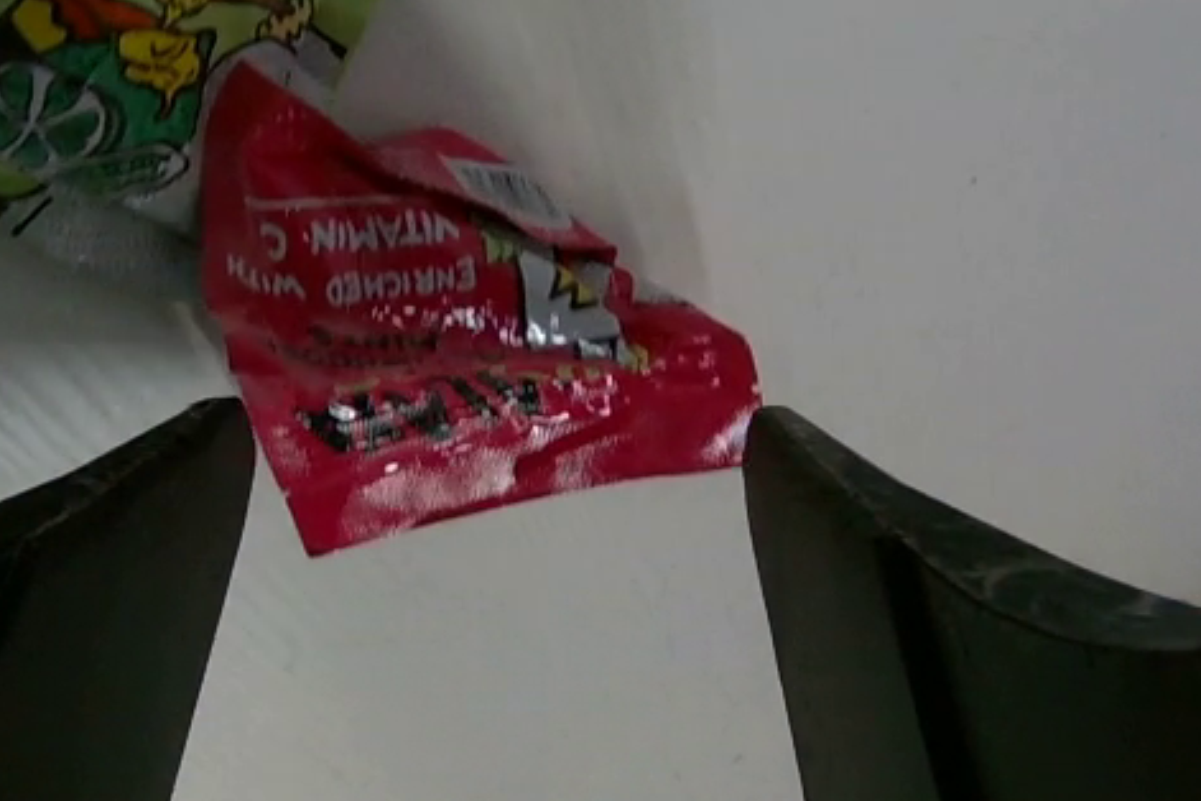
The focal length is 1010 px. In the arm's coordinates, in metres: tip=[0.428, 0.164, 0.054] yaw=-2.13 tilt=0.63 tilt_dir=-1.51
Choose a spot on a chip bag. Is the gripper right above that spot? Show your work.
Chip bag: pixel (442, 348)
Where the gripper would land: (414, 340)
Gap right in the picture ≈ -0.006 m, after correcting for the viewing angle (in raw pixels, the point is right of the landing spot)
Gap up in the picture ≈ 0.013 m
Picture right, in the arm's axes = (cos(yaw), sin(yaw)) = (cos(-2.13), sin(-2.13)) = (-0.531, -0.848)
Picture up, in the arm's axes = (-sin(yaw), cos(yaw)) = (0.848, -0.531)
Move = gap right · picture right + gap up · picture up = -0.006 · (-0.531, -0.848) + 0.013 · (0.848, -0.531) = (0.014, -0.002) m
New position = tip + move = (0.428, 0.164) + (0.014, -0.002) = (0.442, 0.162) m
Length of the move = √(0.014² + (-0.002)²) = 0.014 m
Lined up (within 0.02 m)? 0.014 < 0.02, so yes
